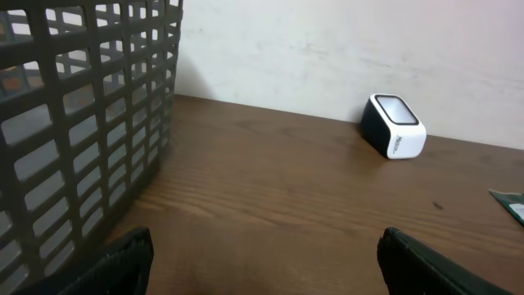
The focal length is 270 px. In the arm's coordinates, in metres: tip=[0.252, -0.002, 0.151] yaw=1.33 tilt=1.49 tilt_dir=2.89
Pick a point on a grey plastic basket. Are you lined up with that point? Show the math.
Grey plastic basket: pixel (90, 49)
Spot straight below the gripper: below the picture
Offset right in the picture ~ -0.113 m
Offset up in the picture ~ 0.103 m
Picture right, in the arm's axes = (cos(yaw), sin(yaw)) = (cos(1.33), sin(1.33)) = (0.238, 0.971)
Picture up, in the arm's axes = (-sin(yaw), cos(yaw)) = (-0.971, 0.238)
Move = offset right * picture right + offset up * picture up = -0.113 * (0.238, 0.971) + 0.103 * (-0.971, 0.238) = (-0.127, -0.085) m
Target = tip + move = (0.252, -0.002) + (-0.127, -0.085) = (0.125, -0.087) m
Length of the move = sqrt((-0.127)**2 + (-0.085)**2) = 0.153 m
Lined up (within 0.02 m)? 0.153 >= 0.02, so no
